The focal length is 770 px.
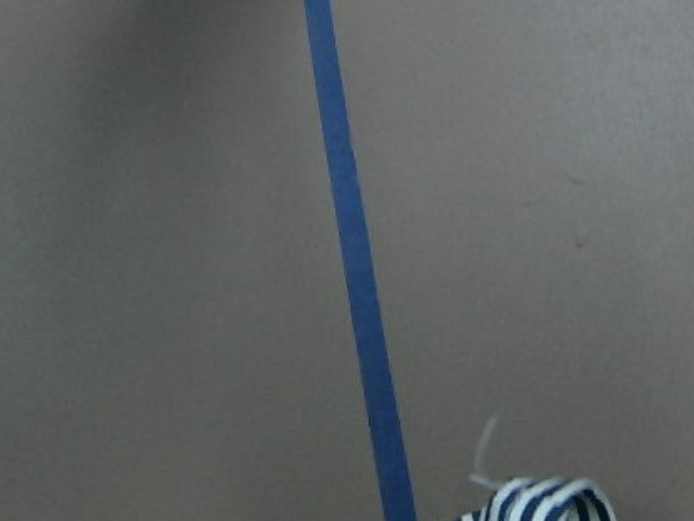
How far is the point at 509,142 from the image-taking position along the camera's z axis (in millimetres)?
263

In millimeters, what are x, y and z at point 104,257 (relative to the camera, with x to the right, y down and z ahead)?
(-88, -1, 290)

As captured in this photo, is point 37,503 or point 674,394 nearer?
point 674,394

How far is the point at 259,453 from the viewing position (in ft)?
0.849

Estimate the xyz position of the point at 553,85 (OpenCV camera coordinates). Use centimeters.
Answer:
(7.2, -6.1, 26.4)

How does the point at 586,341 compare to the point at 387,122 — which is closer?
the point at 586,341

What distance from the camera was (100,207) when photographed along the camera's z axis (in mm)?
296

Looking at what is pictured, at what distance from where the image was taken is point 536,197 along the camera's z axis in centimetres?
25.6

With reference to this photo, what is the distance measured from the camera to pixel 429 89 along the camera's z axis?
0.901 ft

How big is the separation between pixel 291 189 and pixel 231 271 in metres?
0.036

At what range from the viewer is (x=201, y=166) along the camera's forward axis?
0.950 feet

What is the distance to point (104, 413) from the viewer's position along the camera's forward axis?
0.904ft

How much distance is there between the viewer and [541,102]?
0.263 metres

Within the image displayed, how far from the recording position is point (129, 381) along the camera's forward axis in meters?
0.276

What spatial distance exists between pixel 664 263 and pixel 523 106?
0.072 metres

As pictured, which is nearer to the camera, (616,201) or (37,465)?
(616,201)

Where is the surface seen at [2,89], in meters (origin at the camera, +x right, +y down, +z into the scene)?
(-0.139, -0.070, 0.320)

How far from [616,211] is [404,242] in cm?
7.1

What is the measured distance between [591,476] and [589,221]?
8.0 cm

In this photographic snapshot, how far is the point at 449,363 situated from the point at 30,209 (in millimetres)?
170

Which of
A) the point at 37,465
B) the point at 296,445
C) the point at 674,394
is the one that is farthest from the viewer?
the point at 37,465

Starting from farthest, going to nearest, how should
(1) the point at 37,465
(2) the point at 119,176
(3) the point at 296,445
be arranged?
(2) the point at 119,176, (1) the point at 37,465, (3) the point at 296,445

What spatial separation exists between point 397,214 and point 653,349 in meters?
0.094
